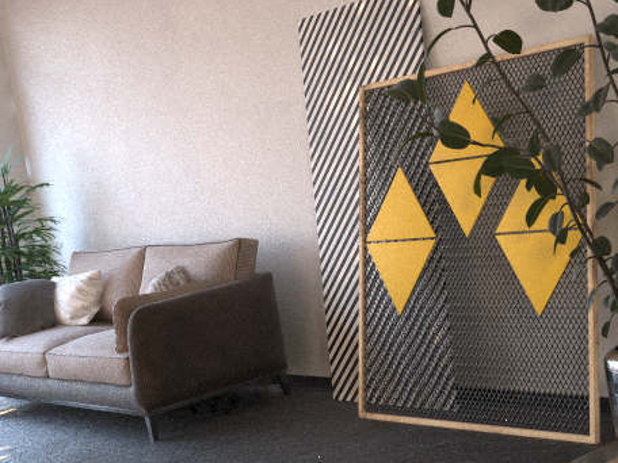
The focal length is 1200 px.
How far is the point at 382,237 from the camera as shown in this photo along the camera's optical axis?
5782 millimetres

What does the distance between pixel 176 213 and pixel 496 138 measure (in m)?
3.06

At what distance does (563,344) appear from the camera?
483 cm

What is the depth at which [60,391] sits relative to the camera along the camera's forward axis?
6916 millimetres

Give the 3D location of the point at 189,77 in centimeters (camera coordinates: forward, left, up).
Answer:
(734, 72, 93)

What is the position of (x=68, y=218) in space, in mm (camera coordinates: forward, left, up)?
(8993, 1761, 97)

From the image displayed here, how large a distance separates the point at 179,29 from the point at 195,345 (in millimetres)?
2095

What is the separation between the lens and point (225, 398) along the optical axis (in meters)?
6.97

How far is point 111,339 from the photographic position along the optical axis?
668 cm

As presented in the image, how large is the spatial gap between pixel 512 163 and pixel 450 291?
1.35 meters

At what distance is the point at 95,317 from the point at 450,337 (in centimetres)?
299

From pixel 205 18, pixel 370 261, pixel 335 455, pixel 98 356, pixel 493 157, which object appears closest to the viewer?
pixel 493 157

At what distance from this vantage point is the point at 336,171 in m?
6.21

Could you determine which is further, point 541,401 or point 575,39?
point 541,401

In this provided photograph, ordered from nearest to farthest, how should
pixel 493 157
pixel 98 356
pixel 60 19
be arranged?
pixel 493 157, pixel 98 356, pixel 60 19

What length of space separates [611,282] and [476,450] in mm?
947

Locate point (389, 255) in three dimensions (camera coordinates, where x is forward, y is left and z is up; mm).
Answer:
(5736, -388, -113)

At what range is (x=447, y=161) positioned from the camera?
566 cm

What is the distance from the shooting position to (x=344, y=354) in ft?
20.6

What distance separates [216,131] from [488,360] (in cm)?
240

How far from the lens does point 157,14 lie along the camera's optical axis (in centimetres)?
750

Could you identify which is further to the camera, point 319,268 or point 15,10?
point 15,10
